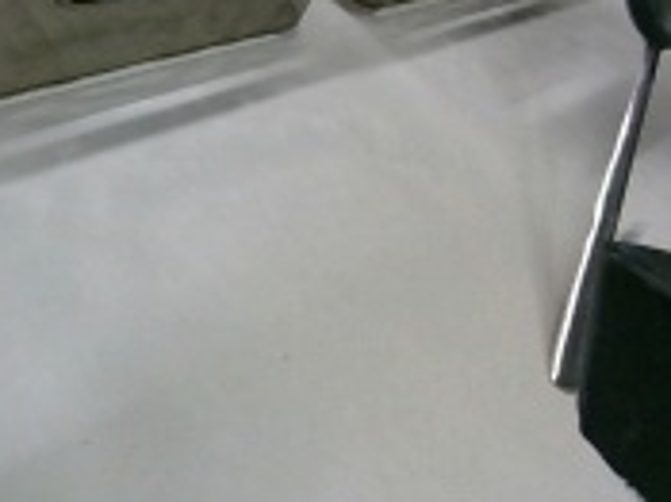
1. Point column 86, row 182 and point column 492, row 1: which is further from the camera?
point column 492, row 1
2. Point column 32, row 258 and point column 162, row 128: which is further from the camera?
point column 162, row 128
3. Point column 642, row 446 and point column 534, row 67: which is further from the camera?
point column 534, row 67
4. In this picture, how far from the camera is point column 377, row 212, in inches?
approximately 10.0 inches
